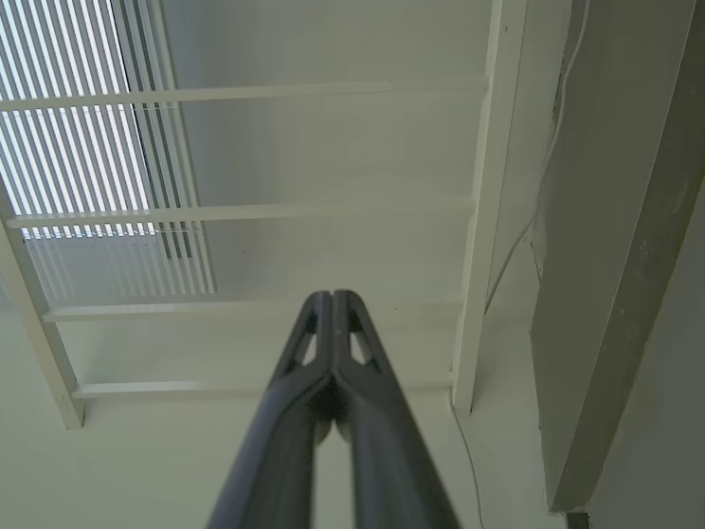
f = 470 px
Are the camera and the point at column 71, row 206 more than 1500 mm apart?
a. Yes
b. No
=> b. No
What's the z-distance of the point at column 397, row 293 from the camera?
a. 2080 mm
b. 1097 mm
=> b. 1097 mm
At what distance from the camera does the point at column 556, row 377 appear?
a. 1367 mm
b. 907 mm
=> b. 907 mm
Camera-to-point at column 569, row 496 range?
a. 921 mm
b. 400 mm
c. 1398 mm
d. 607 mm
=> a. 921 mm
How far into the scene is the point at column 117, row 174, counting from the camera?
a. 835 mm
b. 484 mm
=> a. 835 mm
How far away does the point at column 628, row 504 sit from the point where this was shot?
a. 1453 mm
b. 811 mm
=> b. 811 mm
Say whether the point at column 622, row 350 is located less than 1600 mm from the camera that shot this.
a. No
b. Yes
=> b. Yes
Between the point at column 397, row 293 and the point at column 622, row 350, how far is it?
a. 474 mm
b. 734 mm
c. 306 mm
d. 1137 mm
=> a. 474 mm
